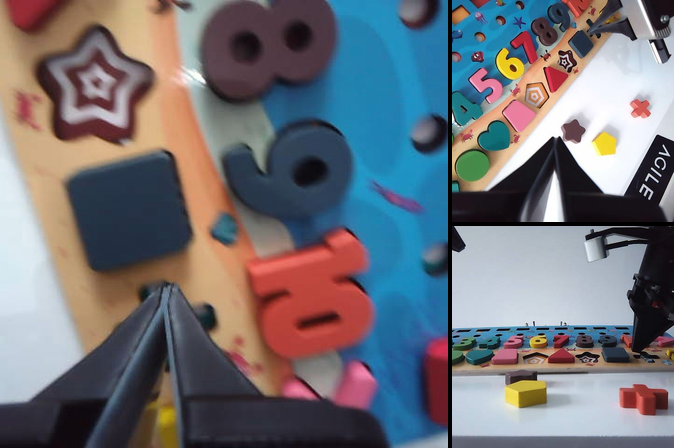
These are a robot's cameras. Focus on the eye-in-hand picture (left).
The real width of the cube at [129, 210] is roughly 3.4 centimetres.
The camera's distance to the cube at [129, 210] comes out to 13.0 centimetres.
